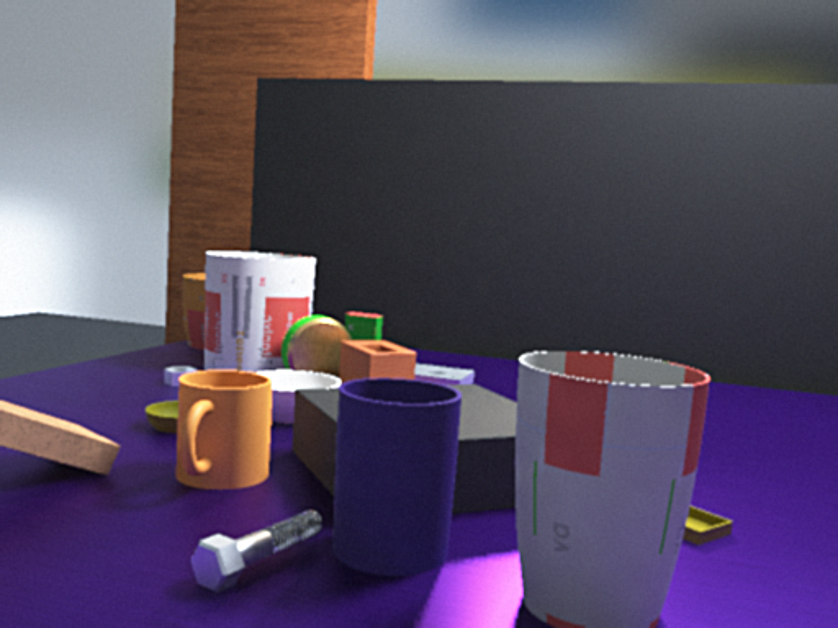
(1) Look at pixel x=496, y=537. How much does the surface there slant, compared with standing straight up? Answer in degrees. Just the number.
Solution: 90
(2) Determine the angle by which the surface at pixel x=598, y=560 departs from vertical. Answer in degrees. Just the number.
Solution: 7
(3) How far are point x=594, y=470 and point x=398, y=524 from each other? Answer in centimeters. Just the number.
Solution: 13
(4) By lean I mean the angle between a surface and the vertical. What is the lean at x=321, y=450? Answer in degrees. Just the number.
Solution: 0
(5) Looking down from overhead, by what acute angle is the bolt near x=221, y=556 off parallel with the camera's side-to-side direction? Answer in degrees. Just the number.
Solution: 57
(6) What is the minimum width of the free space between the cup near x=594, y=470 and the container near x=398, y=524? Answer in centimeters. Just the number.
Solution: 4
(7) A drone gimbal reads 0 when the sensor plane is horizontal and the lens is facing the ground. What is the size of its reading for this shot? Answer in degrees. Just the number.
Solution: 84
